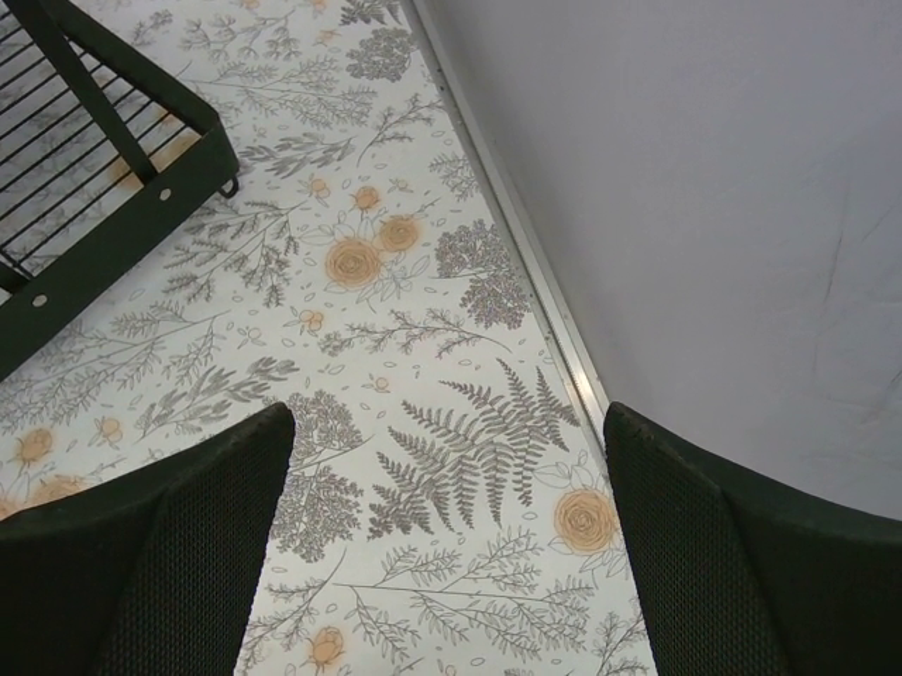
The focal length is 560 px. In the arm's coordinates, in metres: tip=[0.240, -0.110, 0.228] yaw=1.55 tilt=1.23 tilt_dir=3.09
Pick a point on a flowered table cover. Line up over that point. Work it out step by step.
Flowered table cover: pixel (446, 542)
Going straight down, the gripper lands at: (424, 494)
Error right in the image ≈ 0.014 m
Error up in the image ≈ -0.030 m
Image right, in the arm's axes = (cos(yaw), sin(yaw)) = (cos(1.55), sin(1.55)) = (0.021, 1.000)
Image up, in the arm's axes = (-sin(yaw), cos(yaw)) = (-1.000, 0.021)
Move = error right * image right + error up * image up = 0.014 * (0.021, 1.000) + (-0.030) * (-1.000, 0.021) = (0.030, 0.013) m
Goal = tip + move = (0.240, -0.110) + (0.030, 0.013) = (0.270, -0.097) m
Distance to move = sqrt(0.030^2 + 0.013^2) = 0.033 m
Lined up before moving (within 0.02 m)? 0.033 >= 0.02, so no
